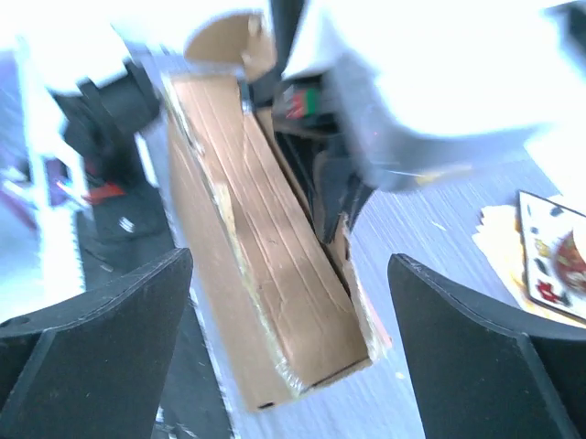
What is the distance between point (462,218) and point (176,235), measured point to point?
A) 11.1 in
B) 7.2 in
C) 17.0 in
C
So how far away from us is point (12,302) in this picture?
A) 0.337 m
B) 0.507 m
A
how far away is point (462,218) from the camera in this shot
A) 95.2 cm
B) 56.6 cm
B
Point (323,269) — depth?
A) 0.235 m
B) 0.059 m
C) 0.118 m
A
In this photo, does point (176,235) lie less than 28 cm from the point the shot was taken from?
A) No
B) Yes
A
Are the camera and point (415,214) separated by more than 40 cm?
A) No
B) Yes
B
